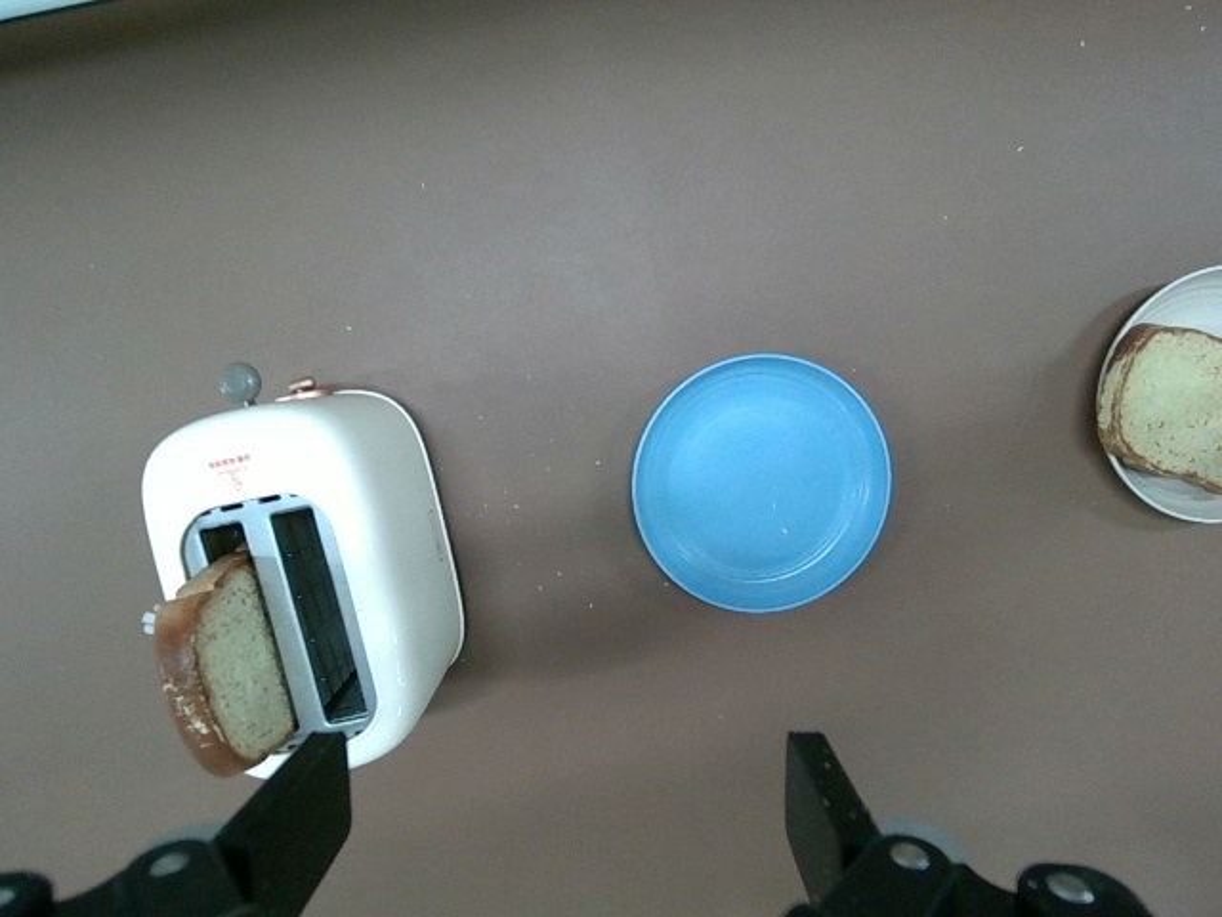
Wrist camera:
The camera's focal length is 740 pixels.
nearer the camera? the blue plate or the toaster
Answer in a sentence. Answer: The toaster is in front.
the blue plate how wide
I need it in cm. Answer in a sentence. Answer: I'd put it at 20.1 cm.
